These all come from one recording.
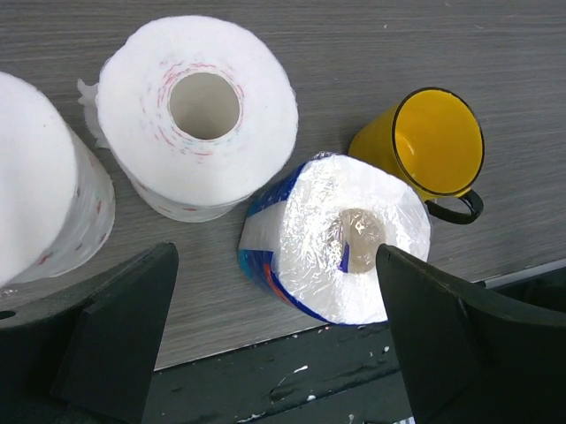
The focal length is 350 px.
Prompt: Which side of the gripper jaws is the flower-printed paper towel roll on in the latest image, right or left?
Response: Left.

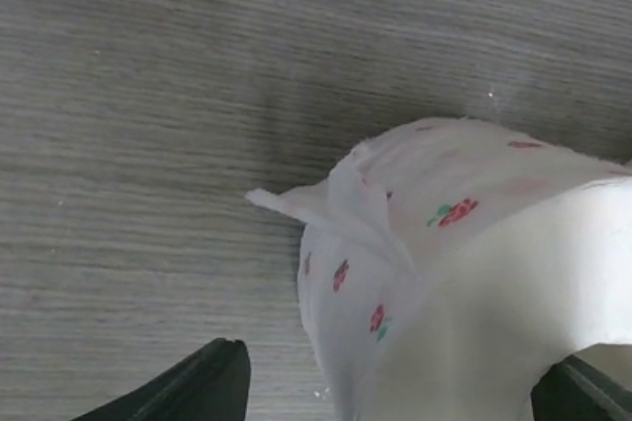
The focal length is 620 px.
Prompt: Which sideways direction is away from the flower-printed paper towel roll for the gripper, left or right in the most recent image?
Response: Left.

